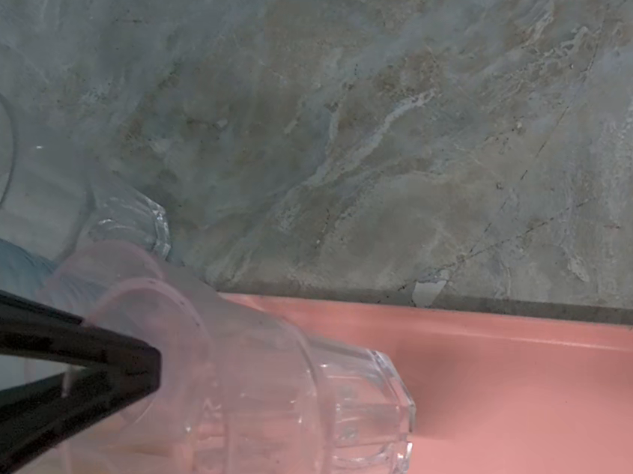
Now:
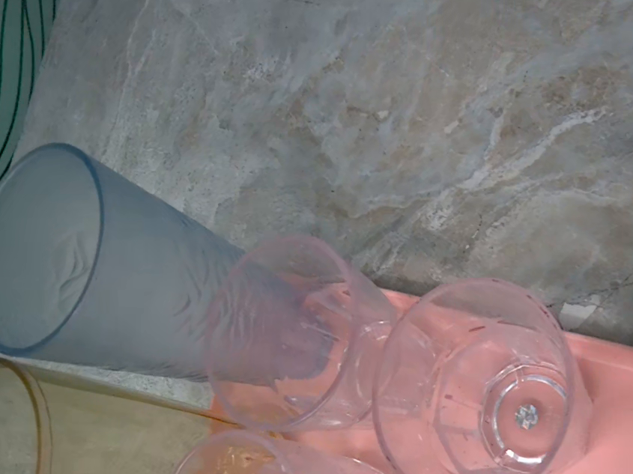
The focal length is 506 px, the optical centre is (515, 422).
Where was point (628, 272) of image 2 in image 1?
[471, 243]
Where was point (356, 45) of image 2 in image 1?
[190, 58]
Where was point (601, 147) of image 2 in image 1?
[434, 129]
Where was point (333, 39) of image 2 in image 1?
[166, 55]
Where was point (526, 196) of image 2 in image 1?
[368, 185]
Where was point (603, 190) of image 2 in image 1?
[440, 169]
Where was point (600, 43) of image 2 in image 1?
[422, 30]
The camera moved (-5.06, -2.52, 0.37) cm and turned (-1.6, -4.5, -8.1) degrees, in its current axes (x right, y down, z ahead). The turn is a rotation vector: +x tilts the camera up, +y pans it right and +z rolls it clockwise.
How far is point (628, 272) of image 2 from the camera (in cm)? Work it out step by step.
In image 1: (471, 243)
Lens distortion: small, but non-square pixels can throw off triangulation
Depth ~ 27.7 cm
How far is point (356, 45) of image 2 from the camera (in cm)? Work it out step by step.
In image 1: (190, 58)
Lens distortion: small, but non-square pixels can throw off triangulation
Depth ~ 35.0 cm
